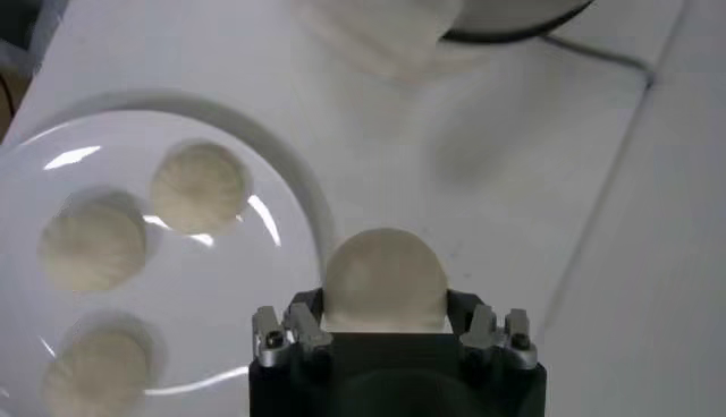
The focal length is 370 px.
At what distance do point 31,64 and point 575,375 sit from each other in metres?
1.153

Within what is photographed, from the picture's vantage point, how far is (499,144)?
1.416ft

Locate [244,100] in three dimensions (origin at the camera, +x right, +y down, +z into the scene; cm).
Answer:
(-12.4, -11.1, 37.5)

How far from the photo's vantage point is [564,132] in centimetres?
44.6

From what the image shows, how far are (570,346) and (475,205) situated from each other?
0.743 ft

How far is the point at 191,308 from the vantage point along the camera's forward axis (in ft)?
1.245

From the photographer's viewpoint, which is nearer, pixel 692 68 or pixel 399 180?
pixel 399 180

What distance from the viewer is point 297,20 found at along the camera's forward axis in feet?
1.240

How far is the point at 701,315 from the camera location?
20.03 inches

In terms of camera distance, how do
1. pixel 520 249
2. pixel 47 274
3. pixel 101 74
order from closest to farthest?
pixel 47 274 < pixel 101 74 < pixel 520 249

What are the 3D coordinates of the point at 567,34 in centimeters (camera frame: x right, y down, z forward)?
(23.8, -20.9, 43.7)

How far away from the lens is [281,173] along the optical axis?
38.8cm

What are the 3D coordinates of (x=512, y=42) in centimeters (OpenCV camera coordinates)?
(10.1, -11.7, 25.8)

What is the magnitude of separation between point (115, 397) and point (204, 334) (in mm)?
91

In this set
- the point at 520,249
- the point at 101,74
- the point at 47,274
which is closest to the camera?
the point at 47,274

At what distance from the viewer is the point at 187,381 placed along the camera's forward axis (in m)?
0.385

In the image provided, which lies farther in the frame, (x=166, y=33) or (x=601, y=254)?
(x=601, y=254)

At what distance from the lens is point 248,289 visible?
1.267 ft

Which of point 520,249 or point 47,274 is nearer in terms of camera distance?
point 47,274

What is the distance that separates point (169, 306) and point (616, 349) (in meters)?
0.549

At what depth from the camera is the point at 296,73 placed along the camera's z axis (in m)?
0.382

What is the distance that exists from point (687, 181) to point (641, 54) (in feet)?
0.581

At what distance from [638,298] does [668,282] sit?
51mm
